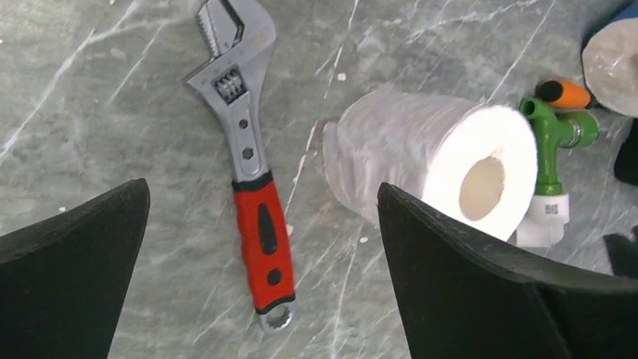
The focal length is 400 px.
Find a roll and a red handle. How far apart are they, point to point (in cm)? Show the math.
Roll: pixel (444, 146), depth ≈ 22.2 cm
Red handle: pixel (258, 206), depth ≈ 27.8 cm
Difference across the image ≈ 11.4 cm
Depth difference = 27.8 - 22.2 = 5.6 cm
Distance = sqrt(difference across the image^2 + depth difference^2) = sqrt(11.4^2 + 5.6^2) = 12.7 cm
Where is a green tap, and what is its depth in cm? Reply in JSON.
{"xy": [567, 131], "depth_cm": 39.4}
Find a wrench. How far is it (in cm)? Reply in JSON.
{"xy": [234, 20], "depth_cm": 24.5}
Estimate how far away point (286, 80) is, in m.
0.28
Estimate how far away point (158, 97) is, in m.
0.25
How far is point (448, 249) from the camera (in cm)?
8.9
